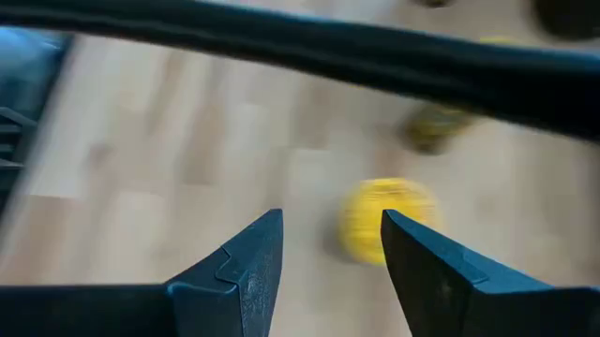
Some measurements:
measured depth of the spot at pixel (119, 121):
0.299 m.
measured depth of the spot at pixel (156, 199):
0.278 m.
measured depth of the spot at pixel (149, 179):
0.283 m.
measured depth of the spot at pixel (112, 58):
0.319 m.
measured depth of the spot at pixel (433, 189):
0.284 m.
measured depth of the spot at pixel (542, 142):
0.298 m.
